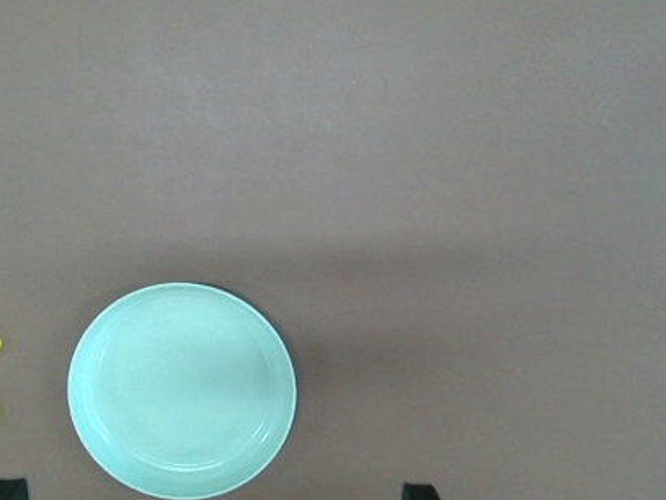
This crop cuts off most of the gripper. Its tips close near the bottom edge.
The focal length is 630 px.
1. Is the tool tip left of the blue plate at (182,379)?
nope
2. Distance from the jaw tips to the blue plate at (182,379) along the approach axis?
about 15.7 in
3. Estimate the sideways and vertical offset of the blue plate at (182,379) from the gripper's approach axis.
left 2.3 in and down 3.4 in
